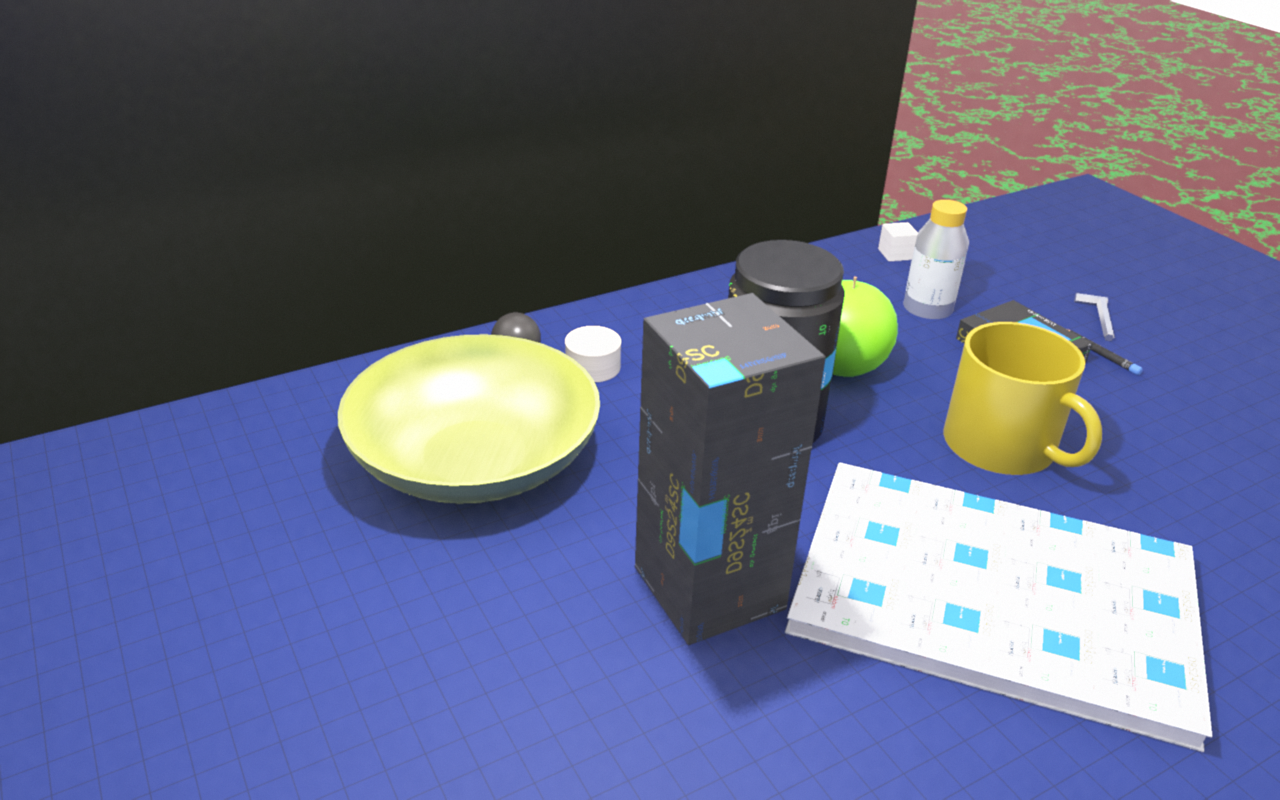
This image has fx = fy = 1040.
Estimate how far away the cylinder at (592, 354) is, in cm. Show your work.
Actual size ≈ 4.6 cm
Edges: (565, 354), (620, 354)
Size in the image = 620 - 565 = 55 px
Depth = focal length × actual size / size in the image = 1040 × 4.6 / 55 = 87.0 cm
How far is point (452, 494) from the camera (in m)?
0.695
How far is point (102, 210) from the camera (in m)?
1.075
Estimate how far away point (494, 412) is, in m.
0.831
